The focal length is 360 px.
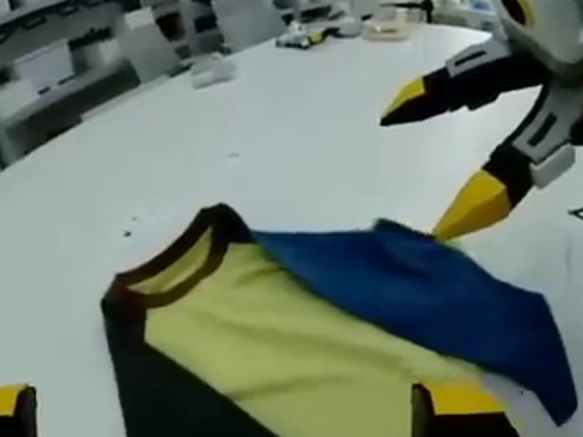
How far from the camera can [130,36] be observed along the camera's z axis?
192.2 centimetres

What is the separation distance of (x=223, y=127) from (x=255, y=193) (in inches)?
10.31

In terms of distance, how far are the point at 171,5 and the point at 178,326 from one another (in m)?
3.072

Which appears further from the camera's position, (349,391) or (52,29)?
(52,29)

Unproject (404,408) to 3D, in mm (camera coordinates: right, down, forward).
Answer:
(90, 140, 238)

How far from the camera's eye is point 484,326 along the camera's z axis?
0.926 ft

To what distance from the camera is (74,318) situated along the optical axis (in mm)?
327

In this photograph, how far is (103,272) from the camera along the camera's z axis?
0.383 m

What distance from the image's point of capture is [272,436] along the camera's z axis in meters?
0.229

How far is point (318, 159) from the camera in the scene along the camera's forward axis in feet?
1.795

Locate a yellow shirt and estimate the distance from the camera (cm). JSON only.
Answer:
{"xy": [308, 366], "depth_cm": 27.7}

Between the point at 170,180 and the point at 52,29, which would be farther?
the point at 52,29

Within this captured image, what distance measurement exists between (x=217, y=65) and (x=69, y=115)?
1.696m

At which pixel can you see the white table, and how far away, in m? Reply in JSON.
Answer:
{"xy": [17, 262], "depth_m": 0.409}

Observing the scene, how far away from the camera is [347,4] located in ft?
14.469

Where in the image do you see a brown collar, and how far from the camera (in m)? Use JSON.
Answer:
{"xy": [171, 265], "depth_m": 0.365}

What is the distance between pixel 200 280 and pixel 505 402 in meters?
0.311

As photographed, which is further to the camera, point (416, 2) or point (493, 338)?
point (416, 2)

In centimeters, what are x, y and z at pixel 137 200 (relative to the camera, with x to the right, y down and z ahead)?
(-22.7, -2.8, 50.5)

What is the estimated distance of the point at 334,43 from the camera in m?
1.277
